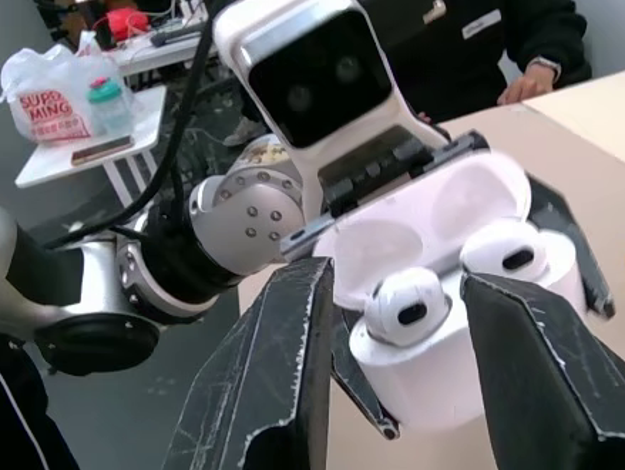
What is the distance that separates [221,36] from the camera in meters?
0.17

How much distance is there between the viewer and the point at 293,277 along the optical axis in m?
0.08

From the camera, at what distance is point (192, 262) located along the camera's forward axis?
12.45 inches

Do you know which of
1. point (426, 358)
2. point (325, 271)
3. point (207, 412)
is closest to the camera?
point (207, 412)

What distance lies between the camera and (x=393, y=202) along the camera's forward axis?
0.14 m

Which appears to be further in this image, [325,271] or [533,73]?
[533,73]

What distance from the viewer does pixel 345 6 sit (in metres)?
0.16

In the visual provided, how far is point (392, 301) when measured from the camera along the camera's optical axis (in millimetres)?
118

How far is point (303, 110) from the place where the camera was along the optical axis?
170 millimetres

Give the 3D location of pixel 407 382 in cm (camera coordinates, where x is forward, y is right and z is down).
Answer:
(11.9, 2.1, 3.2)

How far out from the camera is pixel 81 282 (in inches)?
12.77

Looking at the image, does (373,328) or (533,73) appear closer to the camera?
(373,328)

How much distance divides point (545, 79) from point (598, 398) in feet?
3.24

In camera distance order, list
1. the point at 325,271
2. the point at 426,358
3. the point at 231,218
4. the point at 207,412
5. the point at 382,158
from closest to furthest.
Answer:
the point at 207,412 < the point at 325,271 < the point at 426,358 < the point at 382,158 < the point at 231,218

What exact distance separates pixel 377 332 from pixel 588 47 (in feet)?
3.98

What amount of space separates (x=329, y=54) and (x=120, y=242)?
0.709 ft

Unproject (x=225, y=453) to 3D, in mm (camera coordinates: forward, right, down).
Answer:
(56, -9, 22)

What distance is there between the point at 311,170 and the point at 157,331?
205 mm

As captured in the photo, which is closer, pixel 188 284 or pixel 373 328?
pixel 373 328

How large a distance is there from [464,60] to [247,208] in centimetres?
80.5

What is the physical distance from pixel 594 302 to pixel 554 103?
2.115ft

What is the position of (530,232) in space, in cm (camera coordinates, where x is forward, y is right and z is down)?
(11.9, 4.7, 0.0)

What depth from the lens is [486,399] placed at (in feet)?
0.28
